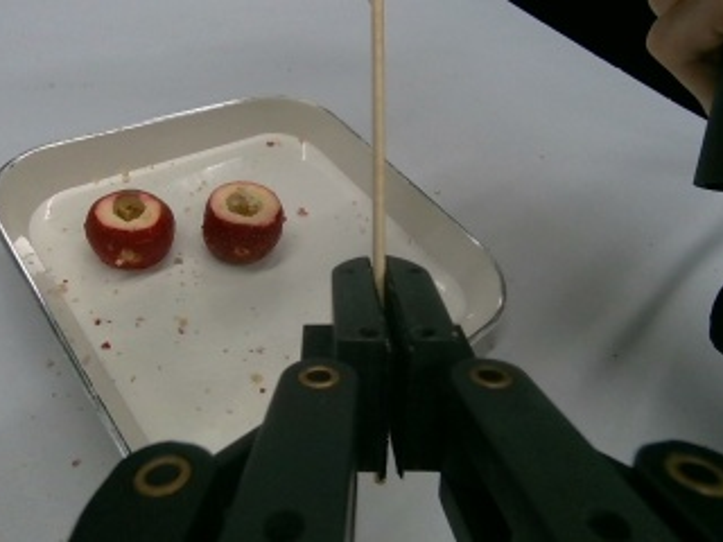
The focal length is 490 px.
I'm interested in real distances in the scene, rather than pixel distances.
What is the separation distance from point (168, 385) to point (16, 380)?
44mm

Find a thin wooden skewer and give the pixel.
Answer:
[378, 136]

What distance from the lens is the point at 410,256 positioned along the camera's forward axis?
21.4 centimetres

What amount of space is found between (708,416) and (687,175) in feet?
0.648

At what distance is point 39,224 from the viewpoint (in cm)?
17.0

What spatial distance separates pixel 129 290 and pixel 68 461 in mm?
58

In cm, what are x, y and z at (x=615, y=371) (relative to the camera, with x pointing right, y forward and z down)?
(10.3, 20.8, 4.1)

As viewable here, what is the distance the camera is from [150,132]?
0.198m

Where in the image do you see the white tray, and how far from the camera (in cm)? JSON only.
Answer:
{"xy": [480, 272], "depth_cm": 20.3}

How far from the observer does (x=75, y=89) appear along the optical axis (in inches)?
8.94

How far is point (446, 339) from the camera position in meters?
0.069

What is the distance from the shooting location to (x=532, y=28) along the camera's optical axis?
0.449 meters

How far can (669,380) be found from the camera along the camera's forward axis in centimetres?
21.3

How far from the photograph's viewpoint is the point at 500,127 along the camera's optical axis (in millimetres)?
315

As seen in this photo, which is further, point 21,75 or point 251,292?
point 21,75

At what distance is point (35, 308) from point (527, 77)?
35.8 cm

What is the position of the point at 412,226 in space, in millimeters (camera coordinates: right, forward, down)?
(22, 220, -20)

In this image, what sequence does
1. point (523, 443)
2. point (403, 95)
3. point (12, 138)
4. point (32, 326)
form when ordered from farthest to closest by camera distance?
1. point (403, 95)
2. point (12, 138)
3. point (32, 326)
4. point (523, 443)

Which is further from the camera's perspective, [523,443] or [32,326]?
[32,326]
